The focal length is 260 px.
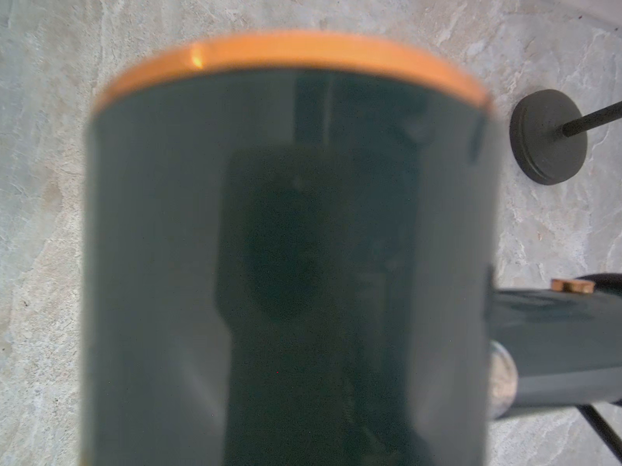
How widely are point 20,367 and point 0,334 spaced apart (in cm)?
2.8

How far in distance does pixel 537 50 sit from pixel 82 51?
0.53 metres

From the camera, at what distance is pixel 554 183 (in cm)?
37.7

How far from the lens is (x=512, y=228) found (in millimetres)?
354

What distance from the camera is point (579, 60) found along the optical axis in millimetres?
420

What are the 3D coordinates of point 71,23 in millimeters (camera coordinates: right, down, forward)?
(-200, -165, 203)

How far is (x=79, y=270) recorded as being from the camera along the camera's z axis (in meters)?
0.19

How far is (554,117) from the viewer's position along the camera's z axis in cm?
38.4

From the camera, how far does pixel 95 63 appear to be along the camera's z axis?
206mm

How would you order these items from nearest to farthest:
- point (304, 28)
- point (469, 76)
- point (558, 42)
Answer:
1. point (304, 28)
2. point (469, 76)
3. point (558, 42)

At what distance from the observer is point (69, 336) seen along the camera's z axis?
184 mm

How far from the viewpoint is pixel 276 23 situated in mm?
266

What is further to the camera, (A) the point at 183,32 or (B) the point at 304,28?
(B) the point at 304,28

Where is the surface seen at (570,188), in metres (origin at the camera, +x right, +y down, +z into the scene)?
(0.345, -0.056, 0.395)

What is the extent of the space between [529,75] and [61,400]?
0.61 meters

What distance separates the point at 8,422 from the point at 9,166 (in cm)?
18.4

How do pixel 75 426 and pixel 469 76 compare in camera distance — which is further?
pixel 469 76
